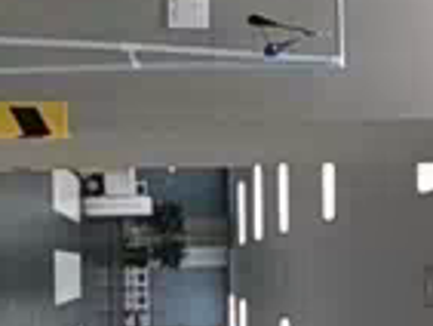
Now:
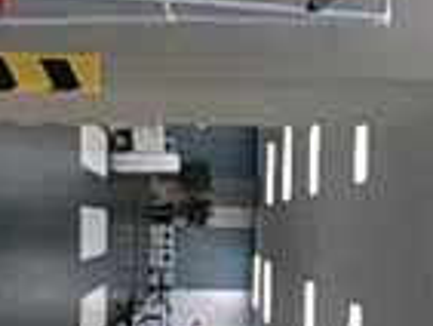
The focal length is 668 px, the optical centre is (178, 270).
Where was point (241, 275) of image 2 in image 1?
[216, 315]
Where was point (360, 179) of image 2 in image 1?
[329, 216]
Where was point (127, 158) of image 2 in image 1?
[99, 202]
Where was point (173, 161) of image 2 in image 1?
[145, 204]
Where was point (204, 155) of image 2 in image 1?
[176, 197]
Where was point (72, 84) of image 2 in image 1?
[41, 131]
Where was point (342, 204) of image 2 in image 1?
[312, 241]
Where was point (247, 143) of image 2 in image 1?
[217, 183]
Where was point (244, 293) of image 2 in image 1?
out of view
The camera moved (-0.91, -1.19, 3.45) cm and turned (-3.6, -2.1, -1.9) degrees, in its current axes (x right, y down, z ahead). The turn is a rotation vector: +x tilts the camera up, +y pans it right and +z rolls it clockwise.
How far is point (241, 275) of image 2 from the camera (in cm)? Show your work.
Same point in image 1: (216, 315)
Lens distortion: small
With the camera's turn undone = (216, 315) rotated by (3.6, 2.1, 1.9) degrees = (240, 275)
Shift in x = 240 − 241 = -1 px, too small to triangulate
Estimated depth ≈ 1189.4 cm
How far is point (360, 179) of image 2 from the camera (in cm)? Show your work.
Same point in image 1: (329, 216)
Lens distortion: small
With the camera's turn undone = (329, 216) rotated by (3.6, 2.1, 1.9) degrees = (359, 178)
Shift in x = 359 − 360 = -1 px, too small to triangulate
Estimated depth ≈ 638.8 cm
